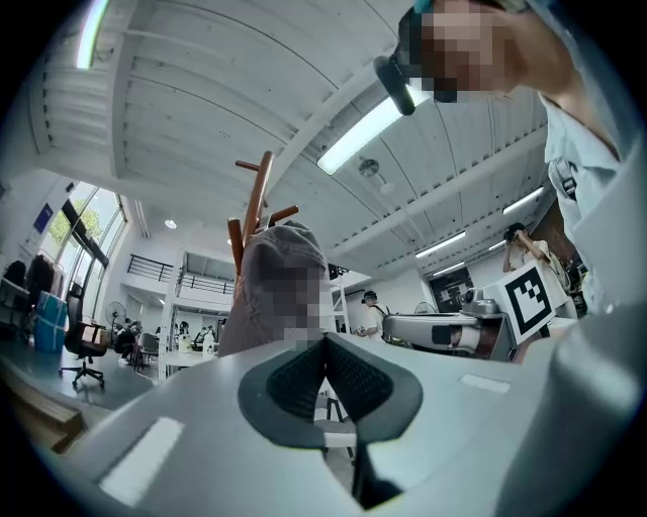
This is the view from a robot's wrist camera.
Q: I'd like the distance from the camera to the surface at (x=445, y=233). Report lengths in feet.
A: 10.3 feet.
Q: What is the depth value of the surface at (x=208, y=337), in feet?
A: 3.0 feet.
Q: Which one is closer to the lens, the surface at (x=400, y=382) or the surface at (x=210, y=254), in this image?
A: The surface at (x=400, y=382).
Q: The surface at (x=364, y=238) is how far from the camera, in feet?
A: 9.3 feet.
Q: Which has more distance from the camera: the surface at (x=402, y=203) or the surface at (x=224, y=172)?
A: The surface at (x=402, y=203).
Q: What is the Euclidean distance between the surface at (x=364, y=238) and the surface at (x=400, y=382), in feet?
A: 9.5 feet.
